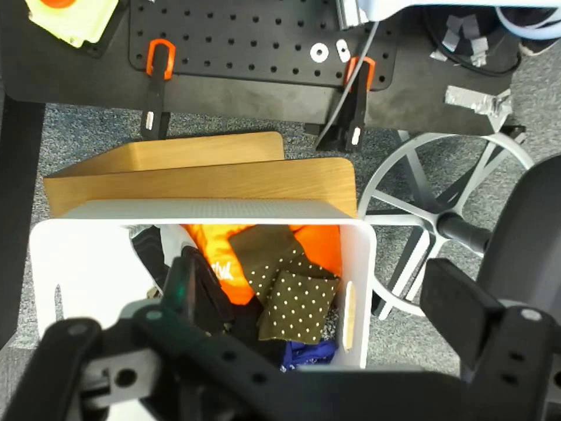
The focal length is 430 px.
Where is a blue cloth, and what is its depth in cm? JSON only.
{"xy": [312, 354], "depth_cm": 60.7}
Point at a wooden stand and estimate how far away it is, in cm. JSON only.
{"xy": [204, 180], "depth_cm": 62.1}
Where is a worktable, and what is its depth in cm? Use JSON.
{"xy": [75, 82], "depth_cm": 50.9}
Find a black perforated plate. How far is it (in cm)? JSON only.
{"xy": [242, 54], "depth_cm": 50.2}
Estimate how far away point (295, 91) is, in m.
0.519
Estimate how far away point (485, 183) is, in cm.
128.8
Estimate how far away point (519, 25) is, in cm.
42.1
